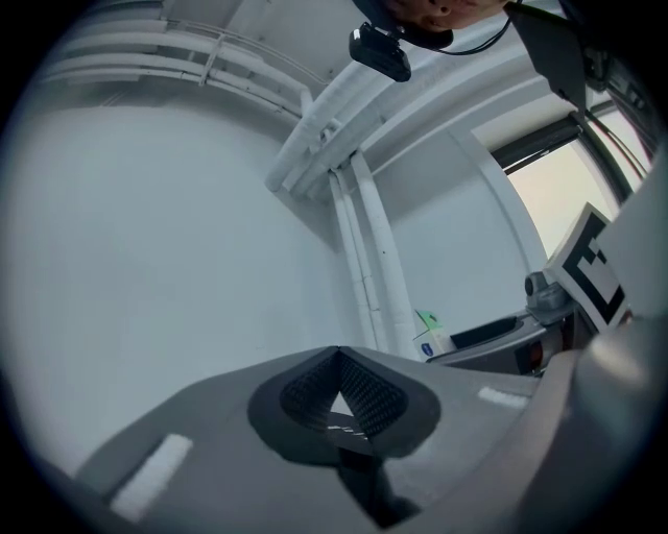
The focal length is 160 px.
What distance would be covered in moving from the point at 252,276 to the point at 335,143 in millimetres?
835

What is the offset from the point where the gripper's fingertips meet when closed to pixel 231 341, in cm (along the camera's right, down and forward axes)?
(-44.2, 25.7, 43.9)

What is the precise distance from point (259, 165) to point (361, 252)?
96.9 centimetres

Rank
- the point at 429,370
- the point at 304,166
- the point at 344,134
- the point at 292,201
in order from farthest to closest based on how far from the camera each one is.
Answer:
1. the point at 292,201
2. the point at 304,166
3. the point at 344,134
4. the point at 429,370

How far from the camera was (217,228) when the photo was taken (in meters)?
0.651

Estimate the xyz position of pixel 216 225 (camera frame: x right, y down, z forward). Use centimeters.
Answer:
(-58.2, -20.3, 65.1)

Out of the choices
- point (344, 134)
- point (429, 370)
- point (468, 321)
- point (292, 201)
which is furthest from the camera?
point (292, 201)

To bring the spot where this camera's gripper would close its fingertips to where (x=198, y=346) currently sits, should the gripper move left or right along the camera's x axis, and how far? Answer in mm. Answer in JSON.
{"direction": "left", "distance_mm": 537}

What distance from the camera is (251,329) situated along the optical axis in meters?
0.624

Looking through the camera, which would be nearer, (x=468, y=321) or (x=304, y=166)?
(x=468, y=321)

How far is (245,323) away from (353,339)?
0.646m

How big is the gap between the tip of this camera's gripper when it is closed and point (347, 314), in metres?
0.961

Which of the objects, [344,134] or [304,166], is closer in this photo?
[344,134]

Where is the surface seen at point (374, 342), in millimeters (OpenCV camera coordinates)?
(173, 340, 655)

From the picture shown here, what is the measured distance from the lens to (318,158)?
0.830 m

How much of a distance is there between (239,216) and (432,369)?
95.2 cm

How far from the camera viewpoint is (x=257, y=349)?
60.8 cm

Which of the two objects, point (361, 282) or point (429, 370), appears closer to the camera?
point (429, 370)

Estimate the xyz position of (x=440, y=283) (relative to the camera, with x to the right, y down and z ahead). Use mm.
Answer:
(495, 75, 656)

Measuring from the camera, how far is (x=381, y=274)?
28.09 inches

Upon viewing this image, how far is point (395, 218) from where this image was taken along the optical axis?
845 millimetres

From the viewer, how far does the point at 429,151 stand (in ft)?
2.223

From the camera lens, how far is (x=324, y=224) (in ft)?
3.961

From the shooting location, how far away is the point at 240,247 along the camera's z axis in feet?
2.327

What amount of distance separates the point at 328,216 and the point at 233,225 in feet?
2.501

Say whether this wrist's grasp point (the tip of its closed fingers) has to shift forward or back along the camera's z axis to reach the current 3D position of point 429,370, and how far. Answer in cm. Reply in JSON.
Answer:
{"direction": "back", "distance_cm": 4.6}

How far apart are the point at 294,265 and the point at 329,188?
2.205 feet
